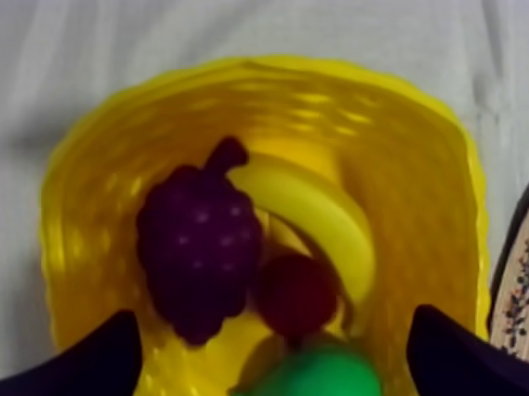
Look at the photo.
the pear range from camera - 22 cm
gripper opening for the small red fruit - 5 cm
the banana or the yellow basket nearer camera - the yellow basket
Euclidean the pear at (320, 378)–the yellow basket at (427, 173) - 13 cm
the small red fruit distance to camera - 24 cm
